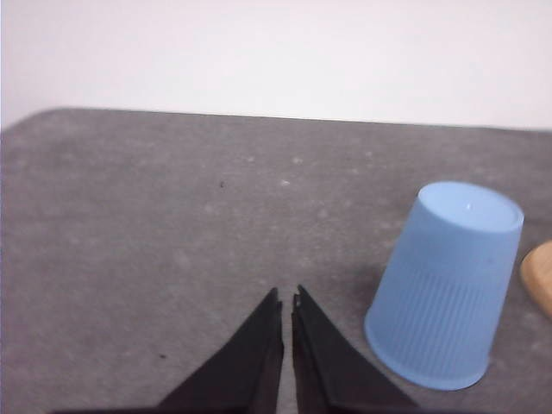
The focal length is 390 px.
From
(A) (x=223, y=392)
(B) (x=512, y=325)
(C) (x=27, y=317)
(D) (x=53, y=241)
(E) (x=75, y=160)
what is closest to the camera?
(A) (x=223, y=392)

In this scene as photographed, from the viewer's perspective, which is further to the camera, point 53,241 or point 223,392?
point 53,241

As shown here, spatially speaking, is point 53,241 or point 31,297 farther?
point 53,241

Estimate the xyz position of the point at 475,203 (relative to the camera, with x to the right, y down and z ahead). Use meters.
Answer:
(0.109, -0.001, 0.227)

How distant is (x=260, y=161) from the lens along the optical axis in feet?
1.774

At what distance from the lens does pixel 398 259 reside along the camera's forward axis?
245 millimetres

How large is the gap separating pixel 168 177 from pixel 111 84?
1.061 feet

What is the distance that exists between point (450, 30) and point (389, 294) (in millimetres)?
568

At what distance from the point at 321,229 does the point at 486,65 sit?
498 millimetres

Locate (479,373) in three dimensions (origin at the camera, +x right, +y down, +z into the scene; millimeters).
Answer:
(122, 106, 251)

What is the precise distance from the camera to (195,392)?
7.3cm

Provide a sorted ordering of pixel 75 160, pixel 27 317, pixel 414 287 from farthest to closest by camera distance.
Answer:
pixel 75 160, pixel 27 317, pixel 414 287

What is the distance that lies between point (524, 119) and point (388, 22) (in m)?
0.318

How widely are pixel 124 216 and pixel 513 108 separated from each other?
686mm

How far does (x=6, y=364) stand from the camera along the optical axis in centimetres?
24.2

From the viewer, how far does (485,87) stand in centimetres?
70.0

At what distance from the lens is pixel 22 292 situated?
0.298 m

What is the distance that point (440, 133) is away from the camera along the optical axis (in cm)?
69.5

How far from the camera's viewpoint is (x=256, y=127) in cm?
67.1

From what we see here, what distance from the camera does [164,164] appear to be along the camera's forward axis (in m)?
0.517

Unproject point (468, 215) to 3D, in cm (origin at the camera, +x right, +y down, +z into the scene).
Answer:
(10.0, 0.5, 21.6)

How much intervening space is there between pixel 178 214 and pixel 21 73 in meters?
0.510

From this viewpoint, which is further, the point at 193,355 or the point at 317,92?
the point at 317,92
